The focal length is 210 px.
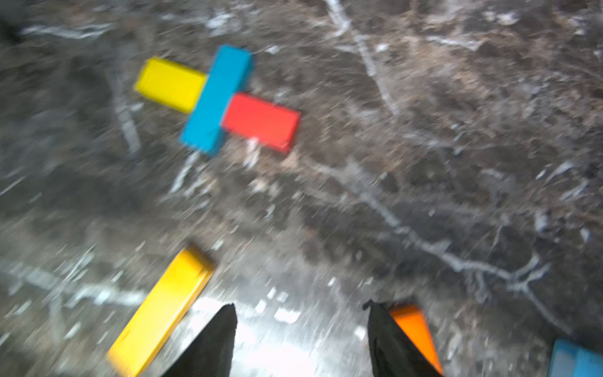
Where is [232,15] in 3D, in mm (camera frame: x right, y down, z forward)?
(-65, -165, 210)

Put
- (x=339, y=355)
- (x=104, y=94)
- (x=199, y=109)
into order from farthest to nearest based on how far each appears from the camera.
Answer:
(x=104, y=94) > (x=199, y=109) > (x=339, y=355)

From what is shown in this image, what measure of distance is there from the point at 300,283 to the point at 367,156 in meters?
0.11

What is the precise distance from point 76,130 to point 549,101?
42.8 cm

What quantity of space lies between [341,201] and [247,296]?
4.19 inches

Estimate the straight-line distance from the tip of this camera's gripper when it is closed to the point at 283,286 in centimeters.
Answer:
8.1

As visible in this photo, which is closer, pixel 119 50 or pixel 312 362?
pixel 312 362

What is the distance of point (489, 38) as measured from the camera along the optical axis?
0.18 meters

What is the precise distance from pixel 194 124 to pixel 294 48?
0.373 feet

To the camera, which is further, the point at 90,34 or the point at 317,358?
the point at 90,34

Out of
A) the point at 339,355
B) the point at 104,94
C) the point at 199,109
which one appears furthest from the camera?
the point at 104,94

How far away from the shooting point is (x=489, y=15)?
18.7cm

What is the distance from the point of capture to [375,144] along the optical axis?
0.595 feet

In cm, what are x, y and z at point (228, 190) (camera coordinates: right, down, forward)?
(-6.2, -0.3, 18.8)

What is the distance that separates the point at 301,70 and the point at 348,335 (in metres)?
0.21

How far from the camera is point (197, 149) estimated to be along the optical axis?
0.20 meters

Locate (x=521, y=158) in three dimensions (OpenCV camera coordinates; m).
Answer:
(0.180, -0.026, 0.170)

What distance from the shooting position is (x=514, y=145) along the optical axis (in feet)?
0.56

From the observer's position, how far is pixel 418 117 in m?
0.18

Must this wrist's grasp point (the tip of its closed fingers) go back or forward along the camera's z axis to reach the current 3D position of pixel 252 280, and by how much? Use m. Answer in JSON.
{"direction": "forward", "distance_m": 0.080}

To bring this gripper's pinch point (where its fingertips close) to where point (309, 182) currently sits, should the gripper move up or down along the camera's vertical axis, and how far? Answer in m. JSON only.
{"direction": "up", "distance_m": 0.059}

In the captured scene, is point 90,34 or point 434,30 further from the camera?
point 90,34

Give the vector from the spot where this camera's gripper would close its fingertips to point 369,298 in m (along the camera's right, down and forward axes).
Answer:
(0.055, 0.026, 0.071)

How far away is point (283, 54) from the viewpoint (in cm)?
20.0

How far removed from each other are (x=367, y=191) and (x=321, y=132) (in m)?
0.06

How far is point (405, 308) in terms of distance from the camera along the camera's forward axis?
0.16 meters

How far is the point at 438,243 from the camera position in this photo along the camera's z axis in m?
0.17
